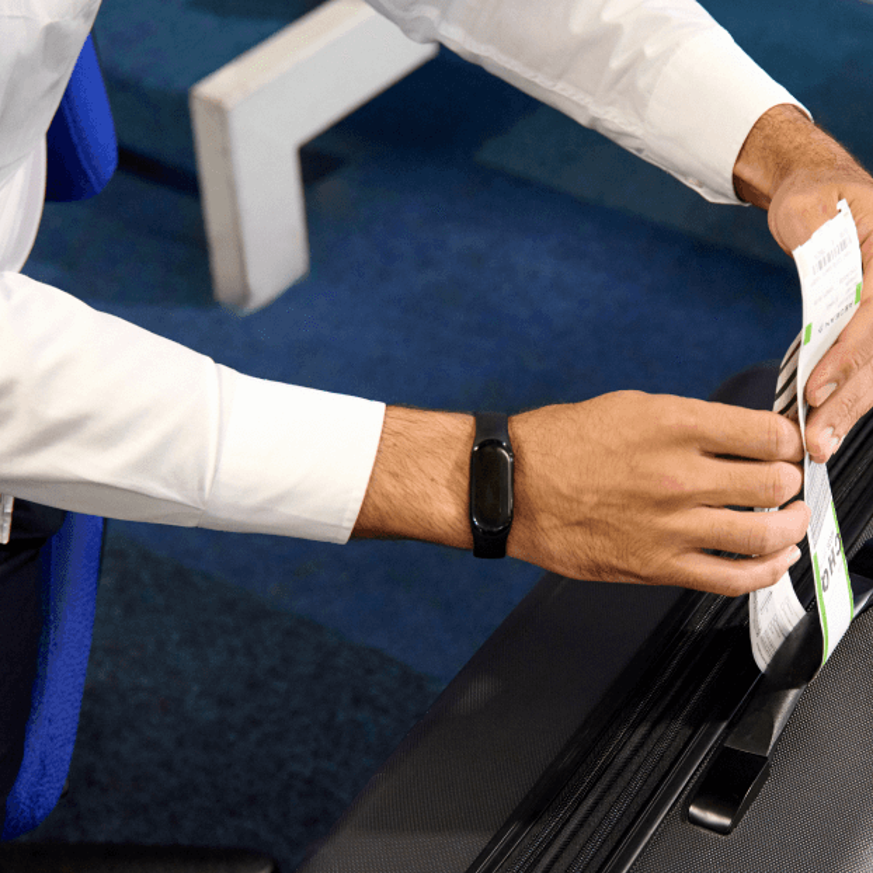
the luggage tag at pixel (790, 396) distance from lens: 89.4 cm
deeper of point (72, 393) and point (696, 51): point (696, 51)
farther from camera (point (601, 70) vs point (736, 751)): point (601, 70)
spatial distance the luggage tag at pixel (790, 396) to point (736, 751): 17.2 cm
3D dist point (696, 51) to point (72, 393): 42.8 cm
